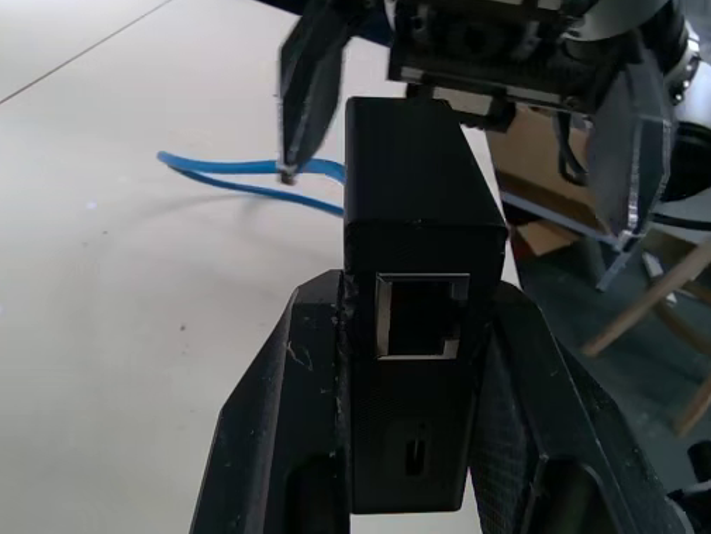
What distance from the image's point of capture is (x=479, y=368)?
0.261 feet

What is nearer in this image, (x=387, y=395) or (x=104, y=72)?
(x=387, y=395)

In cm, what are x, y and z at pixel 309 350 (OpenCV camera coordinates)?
(-0.6, 1.1, 7.2)

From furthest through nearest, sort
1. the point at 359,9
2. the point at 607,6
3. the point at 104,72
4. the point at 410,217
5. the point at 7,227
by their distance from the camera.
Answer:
the point at 104,72 → the point at 7,227 → the point at 607,6 → the point at 359,9 → the point at 410,217

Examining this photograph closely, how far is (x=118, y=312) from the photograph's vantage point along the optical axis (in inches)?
10.10

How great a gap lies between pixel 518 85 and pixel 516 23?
0.076 ft

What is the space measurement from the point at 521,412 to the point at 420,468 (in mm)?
28

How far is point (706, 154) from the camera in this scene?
289 millimetres

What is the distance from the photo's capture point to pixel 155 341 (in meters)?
0.251

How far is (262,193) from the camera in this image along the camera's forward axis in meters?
0.362

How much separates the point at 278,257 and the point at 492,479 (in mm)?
258

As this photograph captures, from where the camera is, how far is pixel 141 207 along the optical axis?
0.314 m

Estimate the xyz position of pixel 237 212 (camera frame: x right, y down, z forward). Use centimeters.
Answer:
(-7.4, -3.4, 34.0)

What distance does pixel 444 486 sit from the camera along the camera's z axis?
89 mm

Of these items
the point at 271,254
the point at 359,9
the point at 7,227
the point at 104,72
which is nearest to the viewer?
the point at 359,9

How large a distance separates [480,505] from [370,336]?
3.0 centimetres

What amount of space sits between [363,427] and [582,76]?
144mm

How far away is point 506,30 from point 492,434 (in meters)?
0.125

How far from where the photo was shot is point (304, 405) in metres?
0.063

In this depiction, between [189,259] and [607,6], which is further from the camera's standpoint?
[189,259]

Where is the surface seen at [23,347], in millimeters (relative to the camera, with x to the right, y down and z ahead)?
(-139, 34, 227)

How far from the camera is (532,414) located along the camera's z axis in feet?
0.209

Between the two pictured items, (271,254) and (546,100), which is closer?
(546,100)
